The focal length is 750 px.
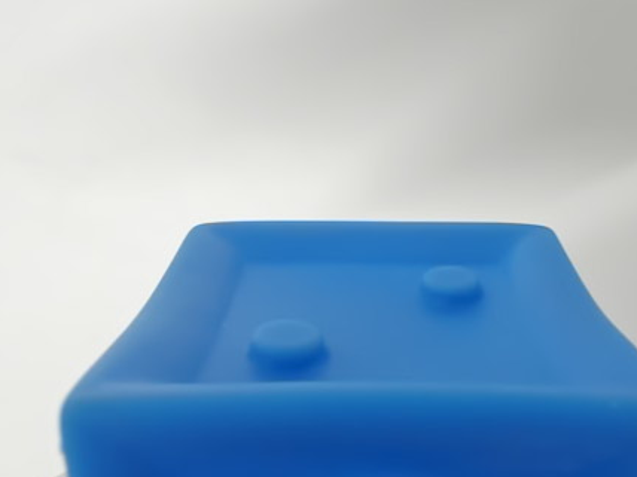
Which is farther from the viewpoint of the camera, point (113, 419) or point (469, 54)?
point (469, 54)

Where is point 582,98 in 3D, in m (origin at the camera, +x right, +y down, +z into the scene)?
(0.081, -0.043, 0.226)

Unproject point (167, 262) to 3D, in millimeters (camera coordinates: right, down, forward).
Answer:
(-50, 8, 256)

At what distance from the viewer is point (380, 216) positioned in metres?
0.24

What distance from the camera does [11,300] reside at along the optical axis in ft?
0.87

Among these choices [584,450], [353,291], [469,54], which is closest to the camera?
[584,450]

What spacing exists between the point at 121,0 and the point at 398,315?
17.5 cm

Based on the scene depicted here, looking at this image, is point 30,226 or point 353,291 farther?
point 30,226

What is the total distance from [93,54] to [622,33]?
160 millimetres

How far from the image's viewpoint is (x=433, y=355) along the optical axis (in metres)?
0.08

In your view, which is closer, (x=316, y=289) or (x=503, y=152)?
(x=316, y=289)

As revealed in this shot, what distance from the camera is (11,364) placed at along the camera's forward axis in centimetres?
27.4

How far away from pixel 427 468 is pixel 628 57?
0.19 meters

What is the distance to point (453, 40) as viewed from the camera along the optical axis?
0.738 feet

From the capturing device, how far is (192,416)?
74mm

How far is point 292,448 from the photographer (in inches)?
2.90

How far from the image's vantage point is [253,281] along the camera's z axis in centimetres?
10.0

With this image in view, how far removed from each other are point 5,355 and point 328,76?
0.486ft

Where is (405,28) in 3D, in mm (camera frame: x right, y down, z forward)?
(26, -63, 225)

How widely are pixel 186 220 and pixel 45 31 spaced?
2.77 inches

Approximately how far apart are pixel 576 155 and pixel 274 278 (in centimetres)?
16.0

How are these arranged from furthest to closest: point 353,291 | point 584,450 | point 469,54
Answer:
point 469,54, point 353,291, point 584,450

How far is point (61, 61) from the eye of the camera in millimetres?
239
